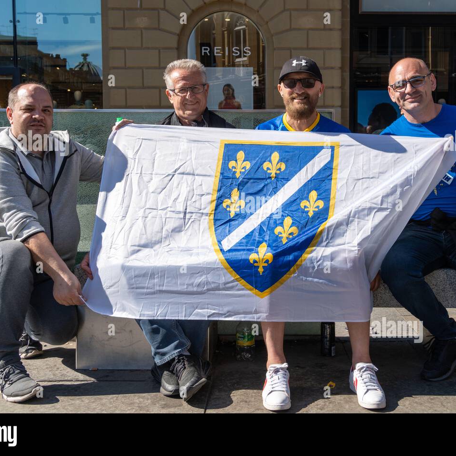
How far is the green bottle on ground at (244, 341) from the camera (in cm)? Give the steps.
Edges: (245, 322), (245, 360)
Physical size ≈ 24.0 cm
Apparent size = 360 − 322 = 38 px
Focal length ≈ 600 px
Distance from the camera = focal length × physical size / apparent size = 600 × 24.0 / 38 = 378.9 cm
